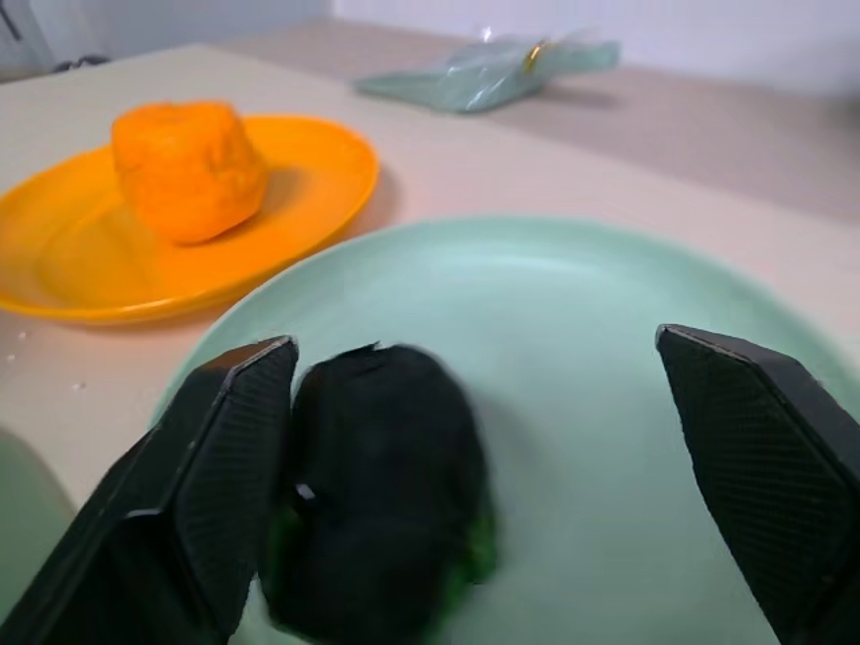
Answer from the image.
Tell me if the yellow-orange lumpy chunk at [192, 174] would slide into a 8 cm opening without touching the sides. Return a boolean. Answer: True
